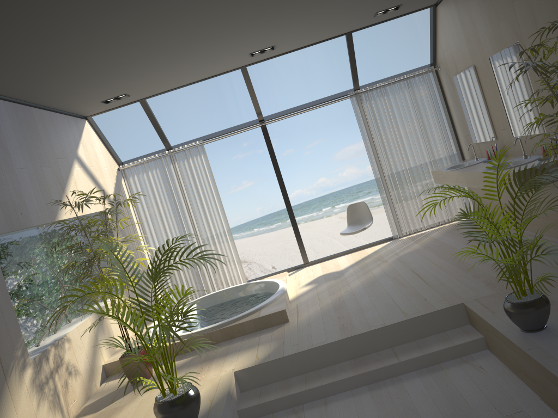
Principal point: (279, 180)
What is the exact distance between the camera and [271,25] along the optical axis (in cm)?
470

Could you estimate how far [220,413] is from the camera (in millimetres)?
3104

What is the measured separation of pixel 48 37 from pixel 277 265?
14.2 m

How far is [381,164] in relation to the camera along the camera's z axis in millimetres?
6508

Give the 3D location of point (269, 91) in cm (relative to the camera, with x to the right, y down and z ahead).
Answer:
(-33, -312, 1688)

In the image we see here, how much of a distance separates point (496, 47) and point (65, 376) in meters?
4.94

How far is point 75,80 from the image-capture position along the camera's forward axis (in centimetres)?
449

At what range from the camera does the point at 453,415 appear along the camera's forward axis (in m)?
2.77

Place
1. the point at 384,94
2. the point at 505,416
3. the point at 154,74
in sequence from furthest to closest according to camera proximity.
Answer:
the point at 384,94
the point at 154,74
the point at 505,416

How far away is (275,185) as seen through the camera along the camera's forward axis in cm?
1694

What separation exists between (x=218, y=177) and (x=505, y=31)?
12.9m

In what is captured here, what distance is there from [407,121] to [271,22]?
2.70 m

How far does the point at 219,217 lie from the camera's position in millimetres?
6611

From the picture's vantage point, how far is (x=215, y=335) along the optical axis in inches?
179

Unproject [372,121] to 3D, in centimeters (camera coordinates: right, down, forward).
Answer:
(126, -79, 650)

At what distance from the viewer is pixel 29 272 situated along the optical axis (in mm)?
3969

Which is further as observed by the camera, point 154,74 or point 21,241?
point 154,74

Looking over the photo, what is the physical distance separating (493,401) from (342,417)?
0.93 meters

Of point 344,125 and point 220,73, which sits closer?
point 220,73

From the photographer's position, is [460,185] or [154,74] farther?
[460,185]

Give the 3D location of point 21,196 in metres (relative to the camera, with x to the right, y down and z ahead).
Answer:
(-2.20, 0.14, 4.12)

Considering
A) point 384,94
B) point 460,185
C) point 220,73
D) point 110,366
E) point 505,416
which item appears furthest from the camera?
point 384,94

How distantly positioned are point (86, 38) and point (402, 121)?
13.9 feet
